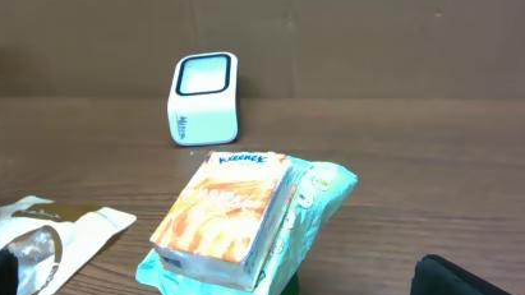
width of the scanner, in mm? ~92 mm.
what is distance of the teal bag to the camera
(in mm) ~238 mm.
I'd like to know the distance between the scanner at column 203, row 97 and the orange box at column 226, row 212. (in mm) ~332 mm.
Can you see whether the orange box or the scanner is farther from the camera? The scanner.
